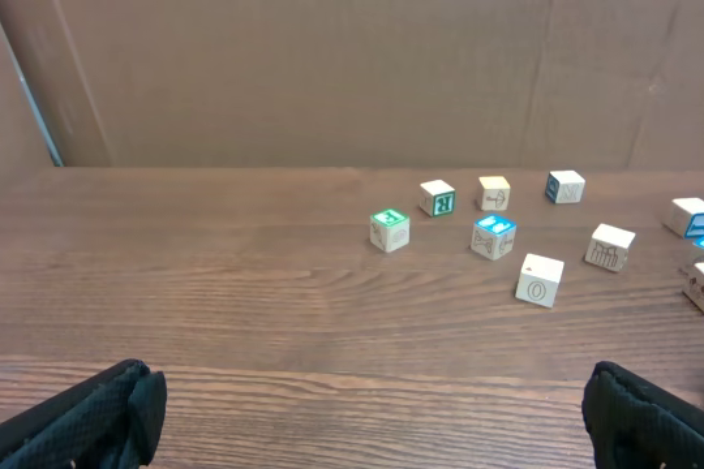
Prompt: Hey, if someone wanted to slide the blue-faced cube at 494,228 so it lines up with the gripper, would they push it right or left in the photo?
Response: left

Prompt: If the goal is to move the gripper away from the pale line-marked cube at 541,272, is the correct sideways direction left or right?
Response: left

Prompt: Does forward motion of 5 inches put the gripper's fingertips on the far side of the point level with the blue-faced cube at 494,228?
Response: no

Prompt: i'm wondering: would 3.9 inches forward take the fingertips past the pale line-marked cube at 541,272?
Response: no

